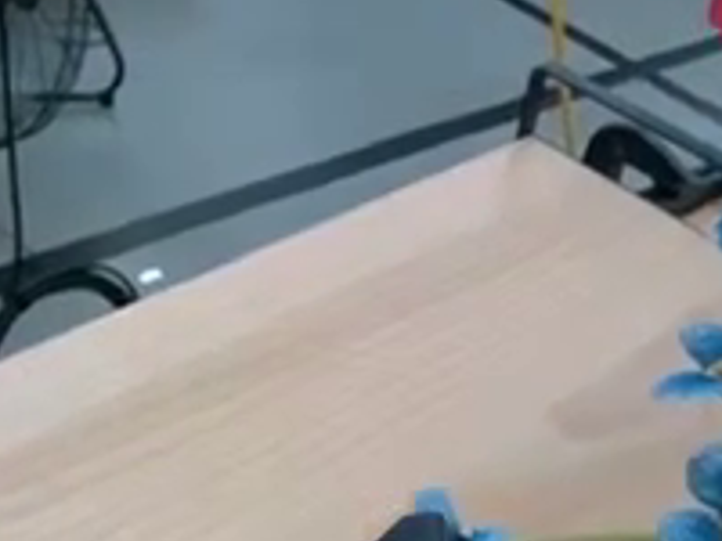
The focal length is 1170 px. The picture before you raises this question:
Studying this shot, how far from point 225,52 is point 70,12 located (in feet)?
1.412

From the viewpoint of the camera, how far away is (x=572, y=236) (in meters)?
0.438

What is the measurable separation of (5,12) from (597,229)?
171.3 centimetres

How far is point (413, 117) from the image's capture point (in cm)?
246.7

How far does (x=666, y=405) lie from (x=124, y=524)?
6.75 inches

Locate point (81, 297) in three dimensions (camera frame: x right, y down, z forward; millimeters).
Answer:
(-409, 43, 1790)

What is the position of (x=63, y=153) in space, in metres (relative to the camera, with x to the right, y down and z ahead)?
(-0.530, -0.208, 2.199)

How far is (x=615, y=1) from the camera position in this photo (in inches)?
121.30

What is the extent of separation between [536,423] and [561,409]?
0.011 meters

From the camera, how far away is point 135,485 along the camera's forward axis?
1.020 feet

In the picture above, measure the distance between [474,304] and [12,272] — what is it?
162.8cm

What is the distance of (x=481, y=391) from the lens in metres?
0.357

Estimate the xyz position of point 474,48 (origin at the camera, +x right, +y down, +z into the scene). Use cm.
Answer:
(27.4, -51.5, 275.4)

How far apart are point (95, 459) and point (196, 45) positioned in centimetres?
235.2

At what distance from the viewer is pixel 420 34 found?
278.5 cm

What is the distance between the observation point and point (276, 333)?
0.368 m

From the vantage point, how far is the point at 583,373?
1.222 ft

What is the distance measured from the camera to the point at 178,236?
2.032 metres
